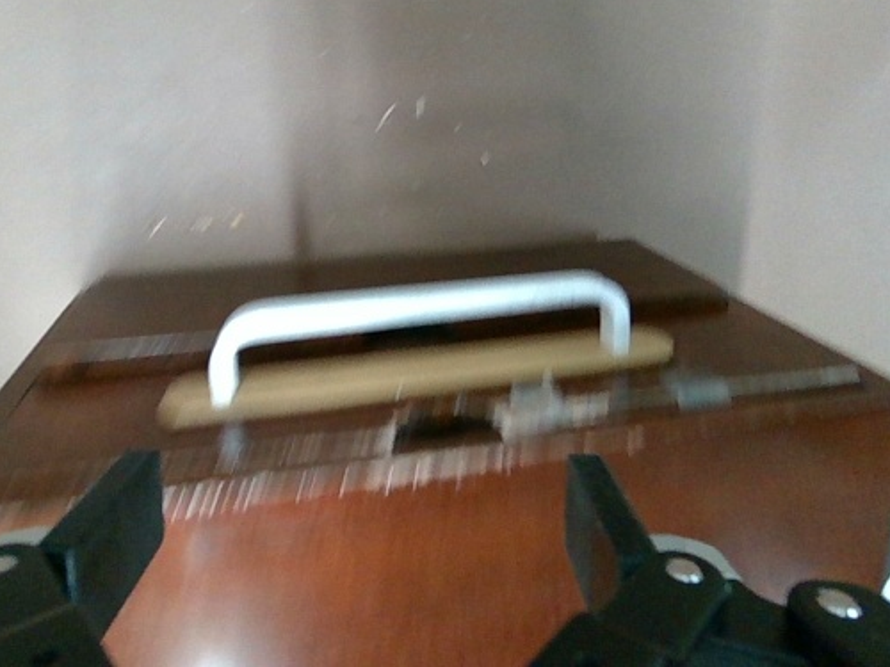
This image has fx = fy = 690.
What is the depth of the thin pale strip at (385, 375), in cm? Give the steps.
Physical size ≈ 20.2 cm
Edges: (160, 404), (671, 340)
Size in pixels = sqrt((671 - 160)^2 + (404 - 340)^2) = 515 px
Distance from the camera = focal length * physical size / size in pixels = 690 * 20.2 / 515 = 27.1 cm
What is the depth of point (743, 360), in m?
0.271
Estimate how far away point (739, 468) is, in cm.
24.0
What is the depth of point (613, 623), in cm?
8.8
